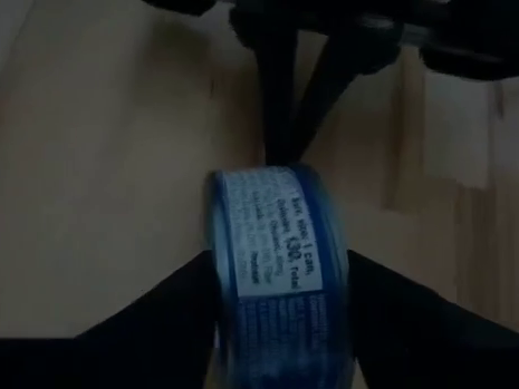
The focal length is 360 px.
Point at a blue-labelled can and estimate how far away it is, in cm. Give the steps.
Position in the image: (276, 237)
Endpoints: (222, 289), (346, 280)
Size in the image = sqrt((346 - 222)**2 + (289 - 280)**2) = 124 px
True size ~ 3.1 cm
Distance = focal length * true size / size in the image = 360 * 3.1 / 124 = 9.0 cm
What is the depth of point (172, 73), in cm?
20.1
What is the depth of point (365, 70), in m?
0.151
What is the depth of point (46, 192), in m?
0.171
